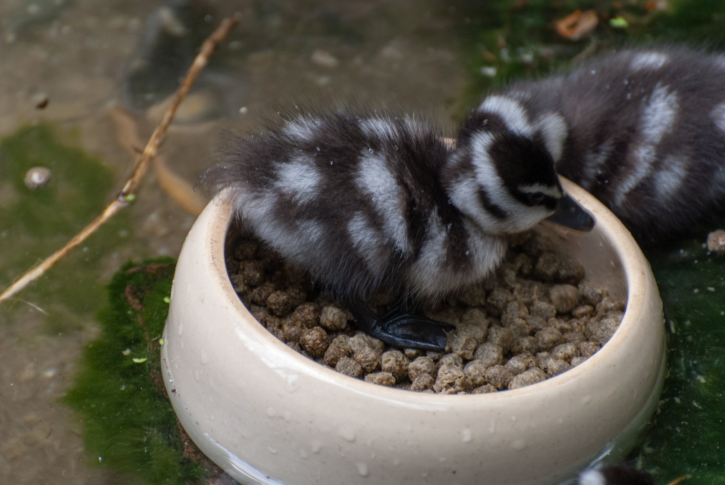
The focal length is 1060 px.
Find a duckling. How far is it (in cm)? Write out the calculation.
Pixel: (397, 202)
Endpoints: (211, 190), (580, 208)
Apparent size = sqrt((580 - 211)**2 + (208 - 190)**2) = 369 px
Actual size ~ 10.3 cm
Depth = focal length * actual size / apparent size = 1060 * 10.3 / 369 = 29.6 cm
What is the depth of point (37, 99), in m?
0.412
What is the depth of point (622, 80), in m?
0.356
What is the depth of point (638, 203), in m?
0.351
